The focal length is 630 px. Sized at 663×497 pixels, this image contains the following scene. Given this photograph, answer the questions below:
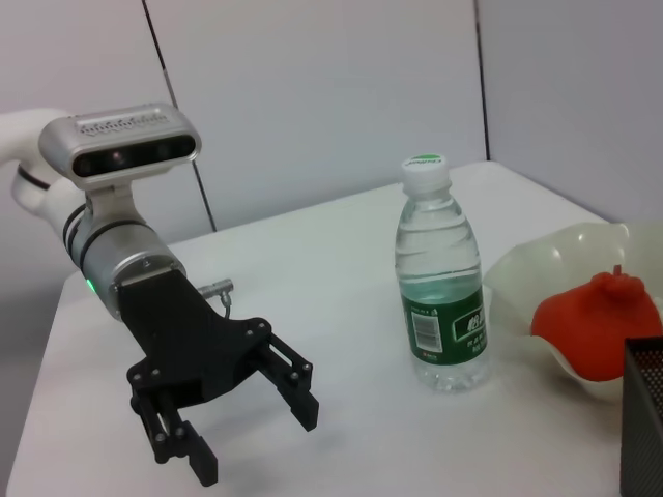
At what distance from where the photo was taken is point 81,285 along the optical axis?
0.763 metres

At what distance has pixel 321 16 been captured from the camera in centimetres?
78.3

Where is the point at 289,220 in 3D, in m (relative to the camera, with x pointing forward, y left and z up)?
(0.834, 0.065, 0.040)

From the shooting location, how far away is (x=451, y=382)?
18.59 inches

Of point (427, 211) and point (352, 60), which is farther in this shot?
point (352, 60)

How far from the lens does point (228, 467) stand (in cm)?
45.1

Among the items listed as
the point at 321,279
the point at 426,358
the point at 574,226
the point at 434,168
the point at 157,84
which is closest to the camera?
the point at 434,168

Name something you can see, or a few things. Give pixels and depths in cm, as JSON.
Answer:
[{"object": "bottle", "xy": [440, 281], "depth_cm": 43.6}, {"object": "plate", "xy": [559, 269], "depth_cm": 55.1}]

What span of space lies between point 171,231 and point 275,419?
445 millimetres

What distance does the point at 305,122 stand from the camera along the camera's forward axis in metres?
0.837

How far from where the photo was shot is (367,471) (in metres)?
0.425

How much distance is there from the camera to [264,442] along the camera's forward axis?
46.6 centimetres

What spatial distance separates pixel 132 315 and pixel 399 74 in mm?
563

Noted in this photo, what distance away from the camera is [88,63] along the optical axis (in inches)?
29.66

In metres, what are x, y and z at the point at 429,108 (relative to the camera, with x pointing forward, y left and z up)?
(0.861, -0.125, 0.195)

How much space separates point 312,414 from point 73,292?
475mm

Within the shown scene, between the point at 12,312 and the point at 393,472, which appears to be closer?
the point at 393,472

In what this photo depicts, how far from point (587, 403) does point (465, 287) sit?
0.391 ft
